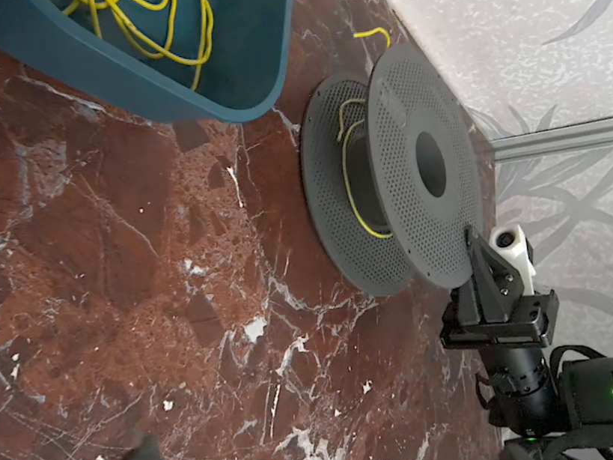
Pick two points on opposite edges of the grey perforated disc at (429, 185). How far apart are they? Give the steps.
Real span ≈ 19.2 cm
Opposite edges: (392, 48), (457, 286)
Span in the image = sqrt((457 - 392)^2 + (286 - 48)^2) = 247 px
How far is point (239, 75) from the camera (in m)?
0.30
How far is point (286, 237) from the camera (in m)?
0.38
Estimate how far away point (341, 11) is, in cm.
49.2
